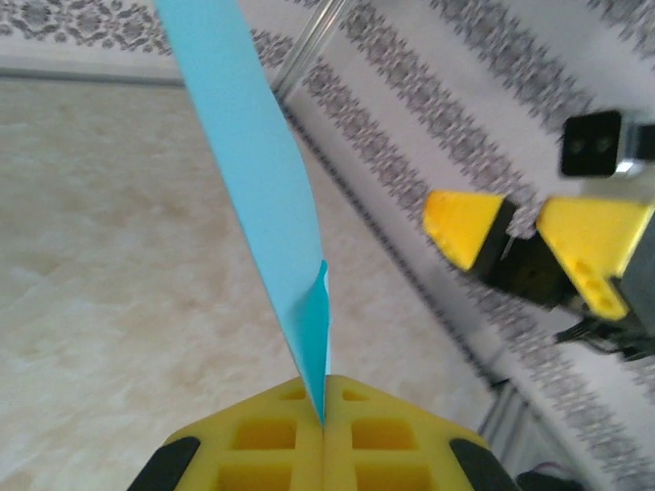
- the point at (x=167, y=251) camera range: 47.0 cm
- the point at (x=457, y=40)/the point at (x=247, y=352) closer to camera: The point at (x=247, y=352)
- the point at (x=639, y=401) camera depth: 60.4 cm
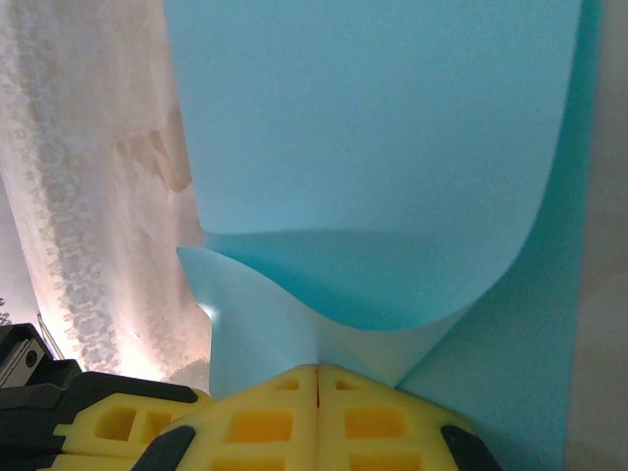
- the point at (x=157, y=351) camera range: 19.0 cm
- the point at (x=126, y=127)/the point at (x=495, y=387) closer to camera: The point at (x=495, y=387)
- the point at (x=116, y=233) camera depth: 19.0 cm
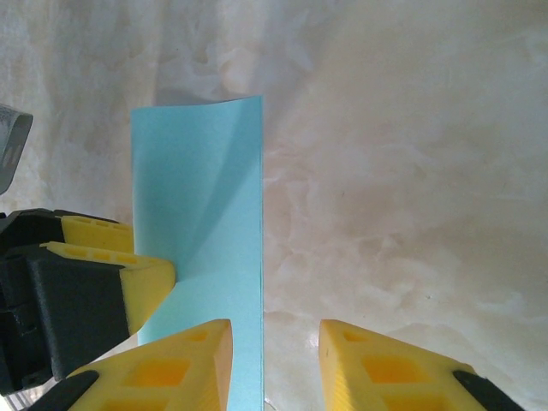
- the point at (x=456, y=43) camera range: 10.7 cm
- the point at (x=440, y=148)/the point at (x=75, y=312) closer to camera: The point at (x=440, y=148)
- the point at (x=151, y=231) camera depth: 21.5 cm
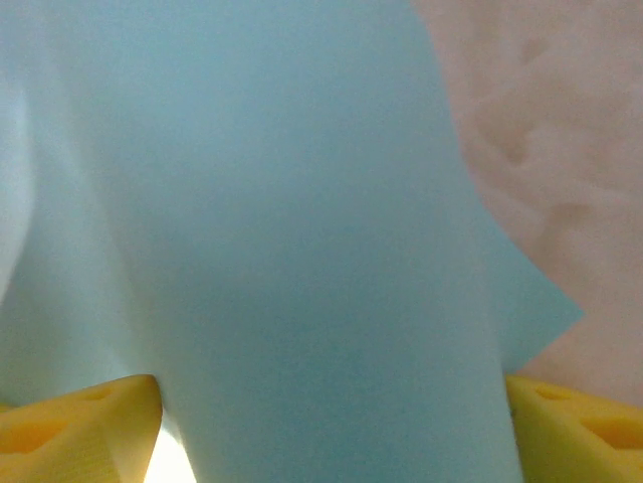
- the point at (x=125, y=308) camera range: 10.5 cm
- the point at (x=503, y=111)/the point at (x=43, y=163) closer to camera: The point at (x=503, y=111)
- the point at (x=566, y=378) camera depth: 8.9 cm
